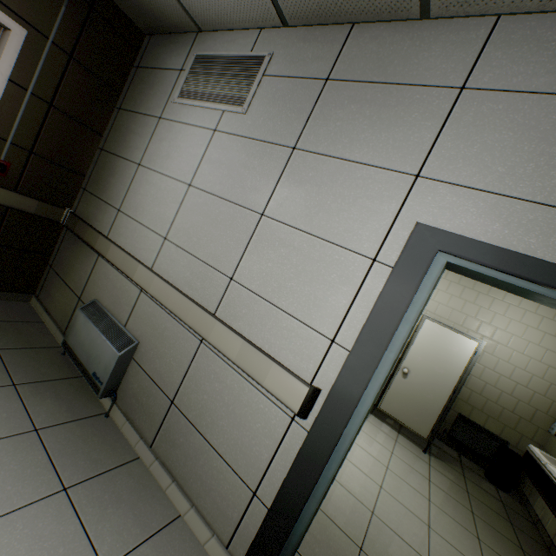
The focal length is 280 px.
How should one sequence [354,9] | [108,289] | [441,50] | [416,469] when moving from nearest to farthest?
1. [441,50]
2. [354,9]
3. [108,289]
4. [416,469]

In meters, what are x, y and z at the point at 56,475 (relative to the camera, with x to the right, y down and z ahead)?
(-1.31, 1.17, 1.64)

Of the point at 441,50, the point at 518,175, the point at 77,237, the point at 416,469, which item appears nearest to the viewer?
the point at 518,175

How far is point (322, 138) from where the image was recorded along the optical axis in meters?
1.77

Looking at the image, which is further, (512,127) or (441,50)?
(441,50)

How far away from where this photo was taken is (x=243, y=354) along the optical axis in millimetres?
1716

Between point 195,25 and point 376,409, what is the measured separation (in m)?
6.05

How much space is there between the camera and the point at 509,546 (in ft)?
10.1

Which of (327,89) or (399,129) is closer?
(399,129)

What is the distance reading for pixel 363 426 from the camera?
4227 millimetres

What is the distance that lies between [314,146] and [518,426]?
5966 millimetres

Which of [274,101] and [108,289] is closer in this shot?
[274,101]

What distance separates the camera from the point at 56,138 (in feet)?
9.36

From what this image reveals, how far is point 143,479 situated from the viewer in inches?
73.3

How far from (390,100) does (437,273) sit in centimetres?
104

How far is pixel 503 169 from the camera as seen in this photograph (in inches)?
50.3

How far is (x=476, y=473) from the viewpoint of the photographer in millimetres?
4555

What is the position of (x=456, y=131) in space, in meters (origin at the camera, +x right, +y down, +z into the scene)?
(0.90, -0.74, 1.40)

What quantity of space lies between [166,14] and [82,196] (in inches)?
78.9

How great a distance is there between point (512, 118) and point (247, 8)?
1.98 m

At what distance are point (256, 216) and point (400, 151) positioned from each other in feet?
3.10

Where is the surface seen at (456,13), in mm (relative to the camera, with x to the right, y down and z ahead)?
(939, -1392, 1463)

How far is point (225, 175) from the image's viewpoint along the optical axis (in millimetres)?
2121
